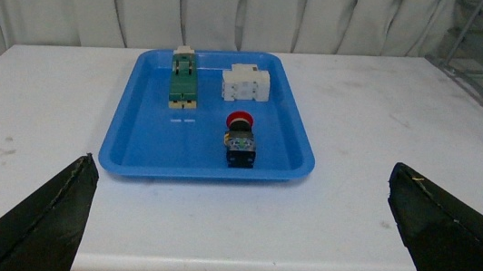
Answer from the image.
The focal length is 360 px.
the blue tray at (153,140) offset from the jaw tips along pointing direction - 32 cm
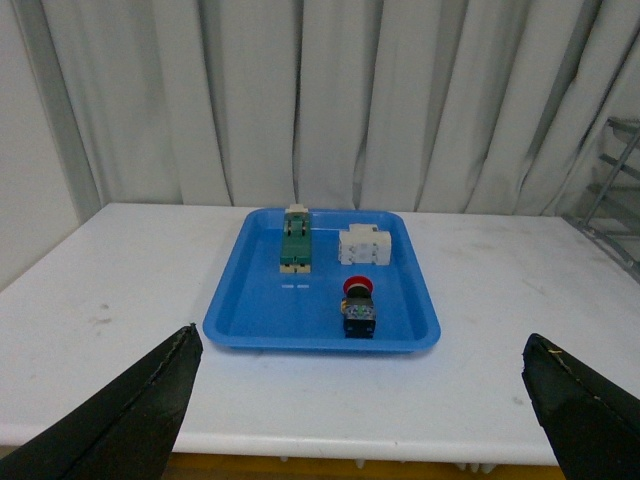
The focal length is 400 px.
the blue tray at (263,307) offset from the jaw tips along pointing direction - 33 cm
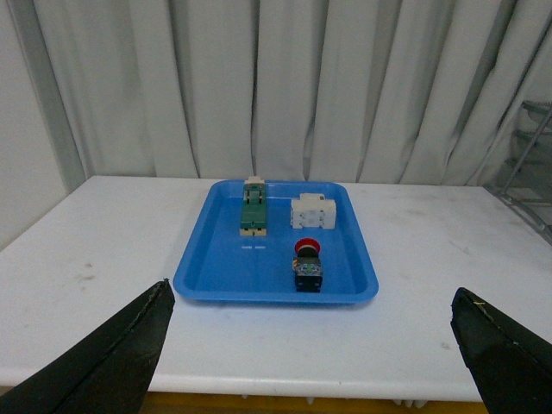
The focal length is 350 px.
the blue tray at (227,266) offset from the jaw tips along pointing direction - 32 cm
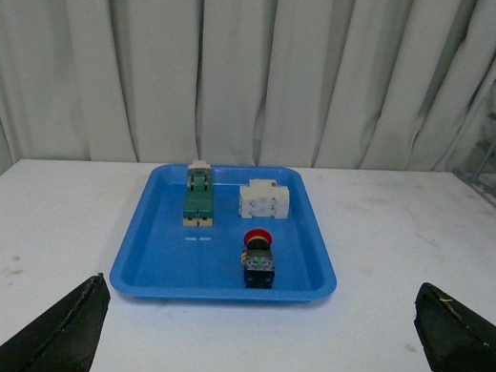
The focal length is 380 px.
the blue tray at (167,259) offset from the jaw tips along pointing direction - 32 cm
